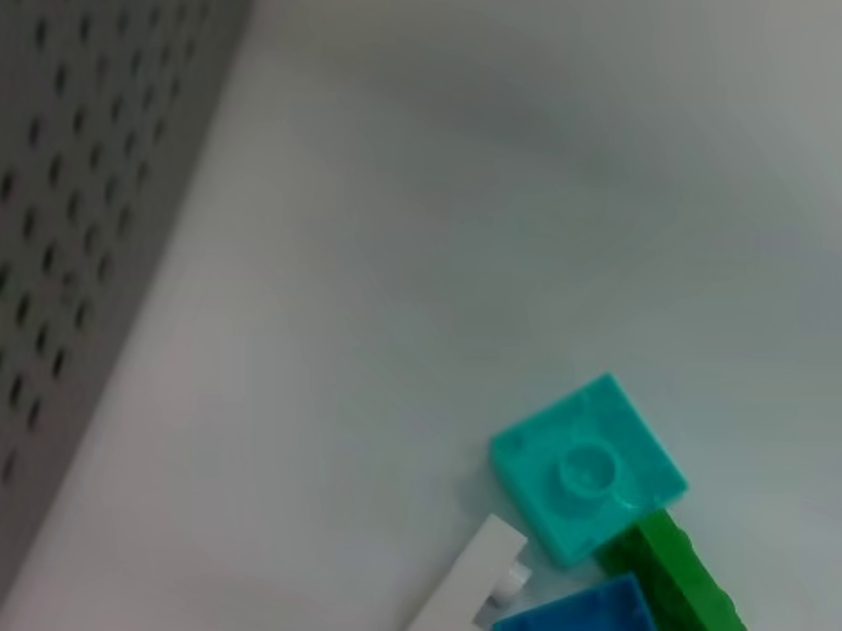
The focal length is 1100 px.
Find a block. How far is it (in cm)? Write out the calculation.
Location: (588, 467)
Edges: (519, 512), (646, 427)
Span in pixels = √((646 - 519)² + (512 - 427)²) = 153 px
Actual span ≈ 3.4 cm
Depth = focal length · actual span / span in pixels = 1100 · 3.4 / 153 = 24.4 cm
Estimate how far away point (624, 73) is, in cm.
28.3
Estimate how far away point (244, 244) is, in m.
0.251
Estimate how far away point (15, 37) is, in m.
0.154
